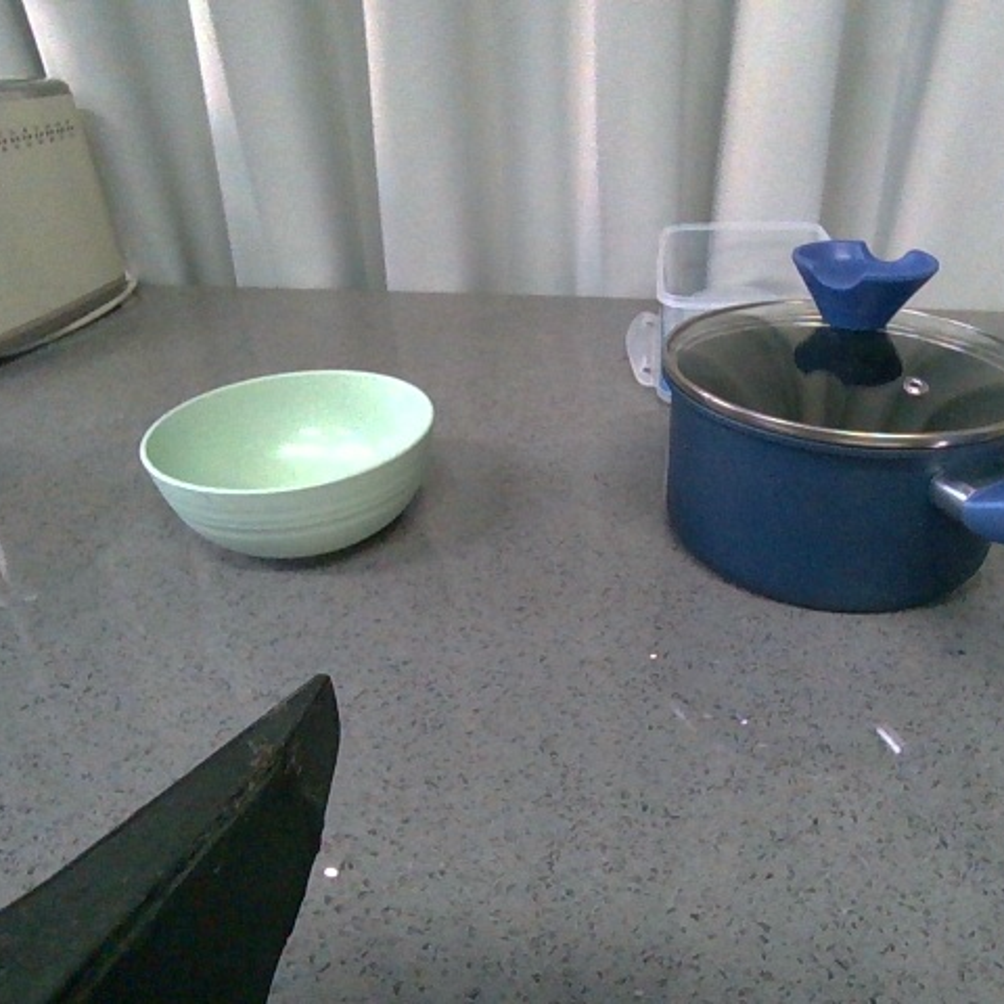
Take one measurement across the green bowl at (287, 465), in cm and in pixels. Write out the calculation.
Physical span ≈ 12.3 cm
Edge pixels: (145, 464), (423, 464)
Span in pixels = 423 - 145 = 278 px
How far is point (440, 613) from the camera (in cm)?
36.3
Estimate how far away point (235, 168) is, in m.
0.735
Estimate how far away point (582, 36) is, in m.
0.659
